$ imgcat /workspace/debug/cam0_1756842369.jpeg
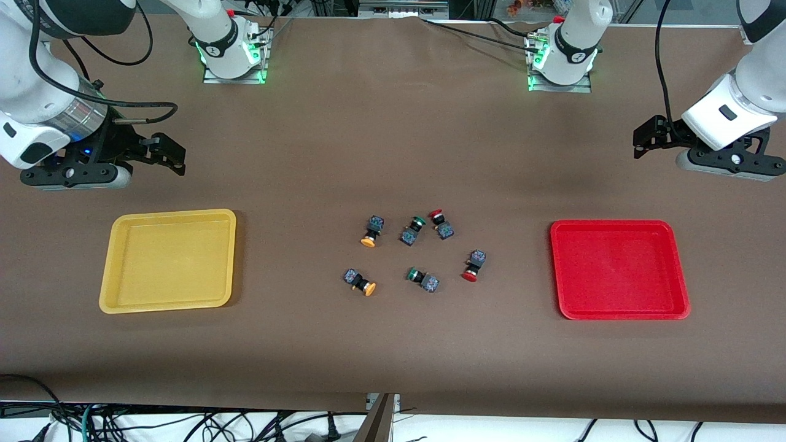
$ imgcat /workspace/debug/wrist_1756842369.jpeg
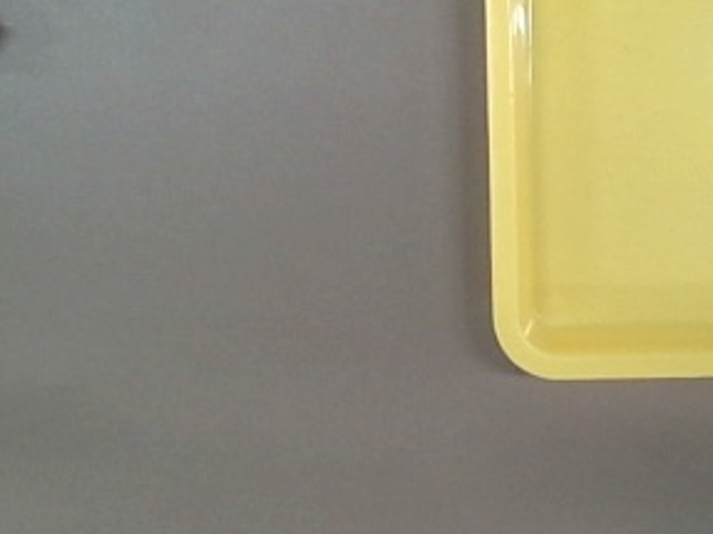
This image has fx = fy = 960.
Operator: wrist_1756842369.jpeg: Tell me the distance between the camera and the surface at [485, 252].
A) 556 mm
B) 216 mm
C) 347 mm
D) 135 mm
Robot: A
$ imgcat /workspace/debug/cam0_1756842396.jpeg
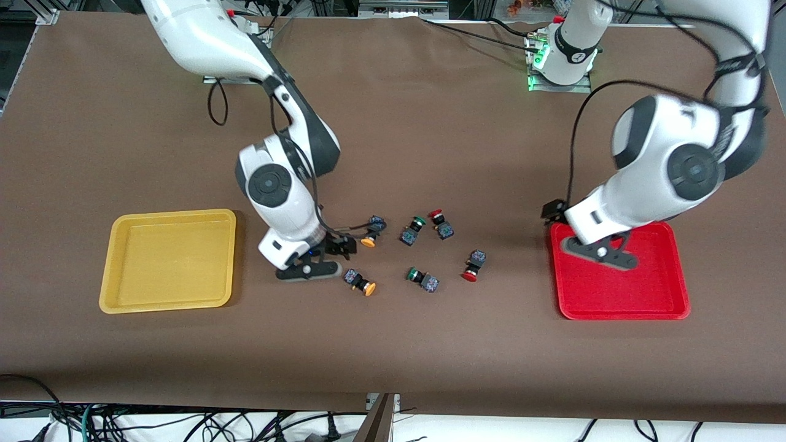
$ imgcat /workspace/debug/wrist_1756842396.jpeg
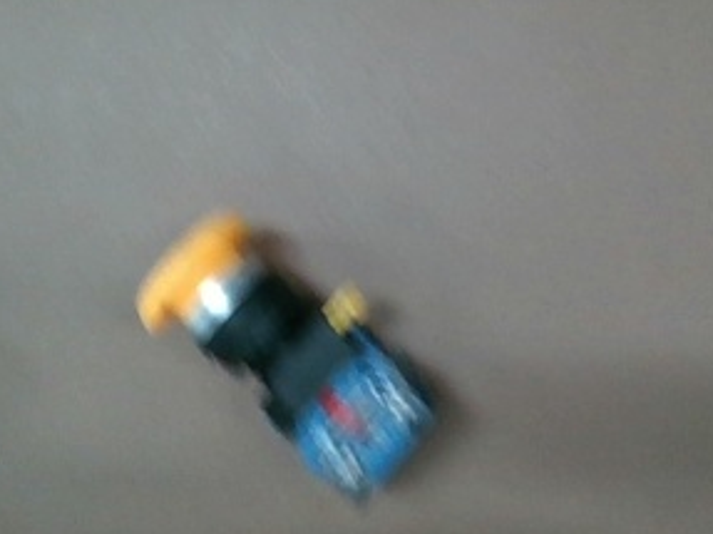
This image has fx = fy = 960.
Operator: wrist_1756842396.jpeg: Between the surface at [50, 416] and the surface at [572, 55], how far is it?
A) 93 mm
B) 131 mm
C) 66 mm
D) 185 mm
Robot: D
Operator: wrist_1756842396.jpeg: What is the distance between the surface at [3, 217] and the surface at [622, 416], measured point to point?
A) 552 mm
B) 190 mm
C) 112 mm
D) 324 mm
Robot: B
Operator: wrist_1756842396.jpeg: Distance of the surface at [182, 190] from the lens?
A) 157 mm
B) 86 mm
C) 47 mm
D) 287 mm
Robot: D
